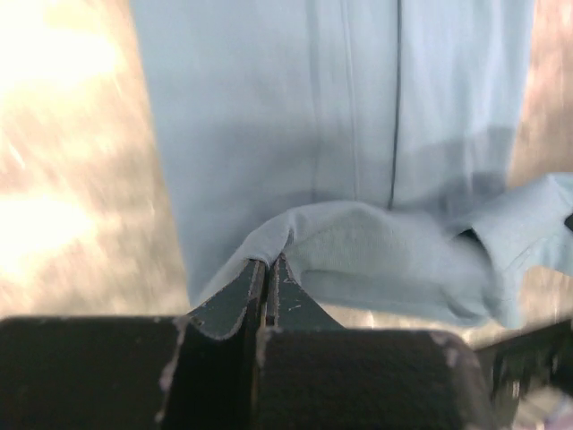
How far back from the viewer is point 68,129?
17.1cm

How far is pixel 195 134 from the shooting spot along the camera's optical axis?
193 mm

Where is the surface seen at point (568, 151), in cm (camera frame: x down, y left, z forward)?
(-6.0, -25.7, 31.5)

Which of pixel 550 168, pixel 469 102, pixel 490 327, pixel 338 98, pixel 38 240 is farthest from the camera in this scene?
pixel 490 327

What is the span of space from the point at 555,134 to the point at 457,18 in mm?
151

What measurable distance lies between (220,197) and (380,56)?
0.442 ft

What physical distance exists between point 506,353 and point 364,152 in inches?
10.91

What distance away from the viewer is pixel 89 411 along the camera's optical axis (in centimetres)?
2.8

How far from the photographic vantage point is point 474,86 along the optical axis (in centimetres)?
25.5

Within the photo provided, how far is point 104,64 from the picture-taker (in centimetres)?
16.9

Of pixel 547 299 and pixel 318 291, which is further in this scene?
pixel 547 299

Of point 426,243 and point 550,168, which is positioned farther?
point 550,168

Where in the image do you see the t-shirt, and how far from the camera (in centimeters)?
(340, 117), 22.3 centimeters

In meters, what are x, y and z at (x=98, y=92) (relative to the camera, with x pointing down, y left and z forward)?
(-0.061, 0.092, 0.171)

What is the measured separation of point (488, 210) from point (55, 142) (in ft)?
0.768

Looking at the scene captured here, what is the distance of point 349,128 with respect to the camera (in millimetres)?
227

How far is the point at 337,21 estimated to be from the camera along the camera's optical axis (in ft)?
0.672

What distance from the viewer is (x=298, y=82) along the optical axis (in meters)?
0.206
